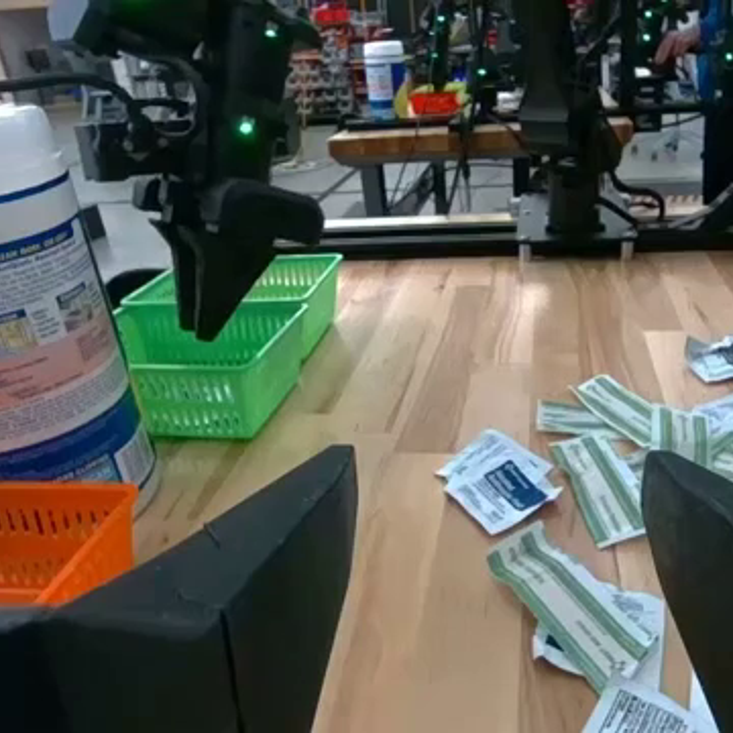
If a hand at the photo's centre retreats from the green bin located at (214, 385), does it go right or left?
(A) right
(B) left
A
Coming at the green-and-white strip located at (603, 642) from the side opposite the gripper: is that from the left or right in the image?
(A) left
(B) right
B
Between the green-and-white strip and the image centre, which has the smaller pixel x-coordinate, the object or the centre?
(A) the object
(B) the centre
B
